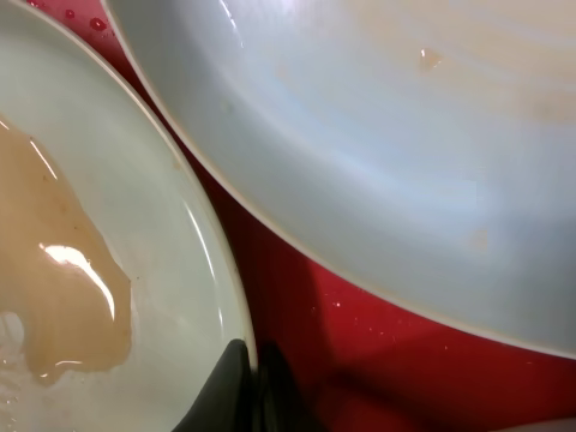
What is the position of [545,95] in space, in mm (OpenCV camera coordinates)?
(46, -22, 74)

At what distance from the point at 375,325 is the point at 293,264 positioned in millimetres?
23

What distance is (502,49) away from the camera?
0.075 m

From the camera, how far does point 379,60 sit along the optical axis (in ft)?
0.253

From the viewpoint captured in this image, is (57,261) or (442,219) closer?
(442,219)

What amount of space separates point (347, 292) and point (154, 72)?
66 mm

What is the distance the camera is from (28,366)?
113mm

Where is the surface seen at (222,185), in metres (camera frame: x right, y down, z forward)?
(-0.014, -0.007, 0.084)

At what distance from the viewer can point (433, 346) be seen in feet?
0.294

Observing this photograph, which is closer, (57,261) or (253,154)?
(253,154)

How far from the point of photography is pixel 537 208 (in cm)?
7.6

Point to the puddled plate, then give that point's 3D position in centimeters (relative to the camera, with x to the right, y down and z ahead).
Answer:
(149, 205), at (-3.5, -0.3, 9.4)

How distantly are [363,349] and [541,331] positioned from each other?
1.40 inches

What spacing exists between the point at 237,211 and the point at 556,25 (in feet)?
0.230

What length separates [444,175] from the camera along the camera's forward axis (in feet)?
0.256

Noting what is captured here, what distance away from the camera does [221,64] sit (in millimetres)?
83

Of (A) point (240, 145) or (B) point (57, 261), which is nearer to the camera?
(A) point (240, 145)

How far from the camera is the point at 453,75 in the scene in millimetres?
76
